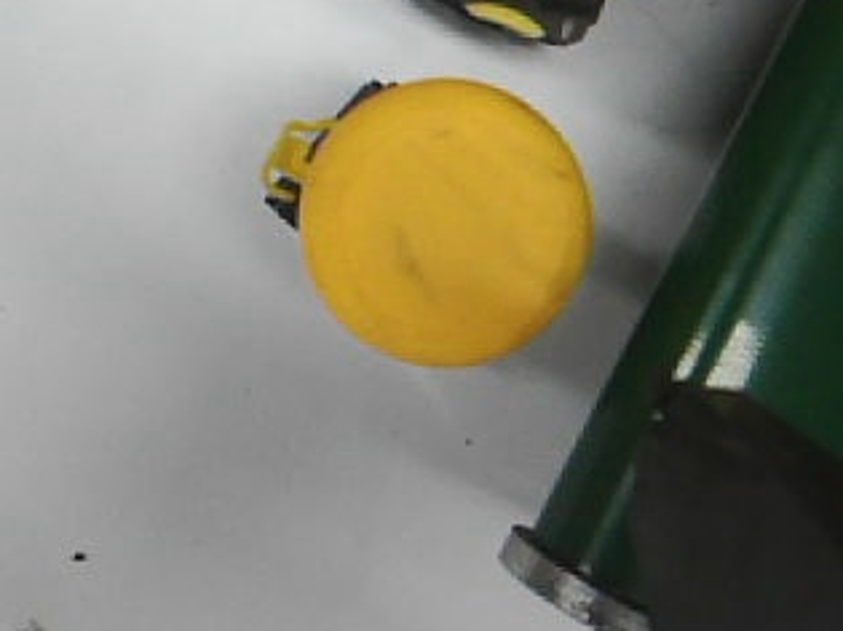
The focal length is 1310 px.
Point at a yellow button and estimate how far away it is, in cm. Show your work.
Location: (445, 204)
Edges: (343, 119), (547, 323)
Apparent size = √((547 − 343)² + (323 − 119)²) = 288 px
Physical size ≈ 3.8 cm
Depth = focal length × physical size / apparent size = 1310 × 3.8 / 288 = 17.3 cm
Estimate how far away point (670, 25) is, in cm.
24.8
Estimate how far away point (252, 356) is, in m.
0.245
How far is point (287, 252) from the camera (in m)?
0.245
